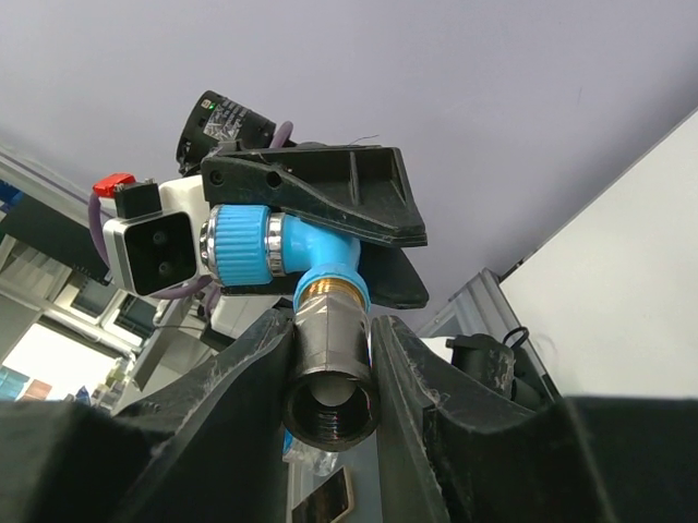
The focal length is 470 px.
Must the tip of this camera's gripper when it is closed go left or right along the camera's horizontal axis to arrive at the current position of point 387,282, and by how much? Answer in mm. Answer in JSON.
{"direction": "right", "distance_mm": 22}

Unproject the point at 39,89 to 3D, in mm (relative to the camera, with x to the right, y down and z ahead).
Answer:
(-409, -227, 606)

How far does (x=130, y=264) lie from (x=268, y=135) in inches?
4.99

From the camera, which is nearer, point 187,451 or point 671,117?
point 187,451

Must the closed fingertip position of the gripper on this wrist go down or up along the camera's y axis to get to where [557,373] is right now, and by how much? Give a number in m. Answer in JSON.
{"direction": "down", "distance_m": 0.125}

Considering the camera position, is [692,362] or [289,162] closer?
[289,162]

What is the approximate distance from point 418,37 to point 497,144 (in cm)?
19.5

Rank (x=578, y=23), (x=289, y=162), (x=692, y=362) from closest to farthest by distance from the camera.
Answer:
(x=289, y=162)
(x=692, y=362)
(x=578, y=23)

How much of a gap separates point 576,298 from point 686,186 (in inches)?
7.49

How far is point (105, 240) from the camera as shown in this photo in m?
0.256

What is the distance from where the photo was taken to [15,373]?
9.209ft

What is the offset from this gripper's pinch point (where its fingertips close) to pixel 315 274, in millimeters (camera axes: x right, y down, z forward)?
(-7, -13, 15)

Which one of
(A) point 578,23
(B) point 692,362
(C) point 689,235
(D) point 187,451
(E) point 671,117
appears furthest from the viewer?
(E) point 671,117

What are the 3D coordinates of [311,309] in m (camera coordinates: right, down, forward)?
(-0.011, 0.015, 0.142)

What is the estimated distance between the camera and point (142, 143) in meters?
0.655

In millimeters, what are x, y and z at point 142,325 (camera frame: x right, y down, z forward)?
(-1283, 395, 2887)

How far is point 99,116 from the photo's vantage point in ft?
2.067

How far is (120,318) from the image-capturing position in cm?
285.6

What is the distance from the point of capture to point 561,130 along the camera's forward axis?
27.02 inches

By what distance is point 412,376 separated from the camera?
89 millimetres

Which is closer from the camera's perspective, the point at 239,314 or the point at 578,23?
the point at 239,314

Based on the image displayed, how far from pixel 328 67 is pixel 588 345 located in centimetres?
49.1

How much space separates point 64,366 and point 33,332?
0.286 m

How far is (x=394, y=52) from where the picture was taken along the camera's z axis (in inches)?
24.50

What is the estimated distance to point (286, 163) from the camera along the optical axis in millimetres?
249

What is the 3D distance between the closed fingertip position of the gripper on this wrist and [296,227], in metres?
0.082

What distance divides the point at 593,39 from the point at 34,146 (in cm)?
78.2
